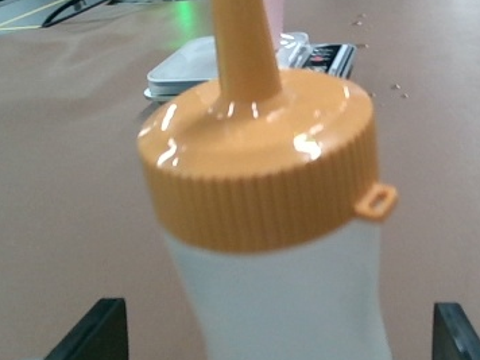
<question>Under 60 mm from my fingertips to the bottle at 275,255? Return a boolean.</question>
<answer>false</answer>
